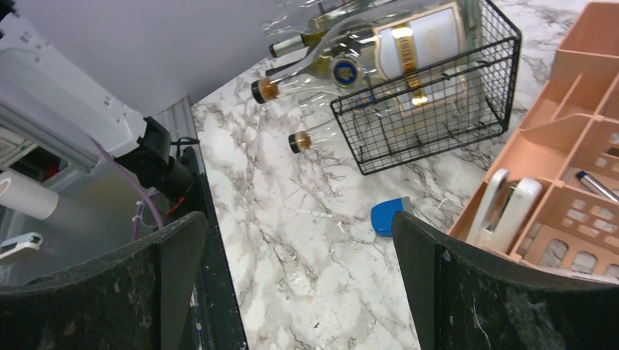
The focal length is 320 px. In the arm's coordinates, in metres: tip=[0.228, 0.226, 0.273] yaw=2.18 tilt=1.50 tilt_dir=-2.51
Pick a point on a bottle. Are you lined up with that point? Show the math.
Bottle: at (370, 50)
Going straight down, the gripper lands at: (392, 322)
Offset right in the image ~ 0.042 m (measured in the arm's xy plane; from this camera angle, the point appears left of the landing spot)
Offset up in the image ~ 0.218 m
Image right, in the arm's axes = (cos(yaw), sin(yaw)) = (cos(2.18), sin(2.18)) = (-0.572, 0.820)
Image up, in the arm's axes = (-sin(yaw), cos(yaw)) = (-0.820, -0.572)
Move = offset right * image right + offset up * image up = 0.042 * (-0.572, 0.820) + 0.218 * (-0.820, -0.572) = (-0.203, -0.090) m
New position = tip + move = (0.228, 0.226) + (-0.203, -0.090) = (0.025, 0.136) m
Distance to move = sqrt((-0.203)**2 + (-0.090)**2) = 0.222 m
Lined up (within 0.02 m)? 0.222 >= 0.02, so no
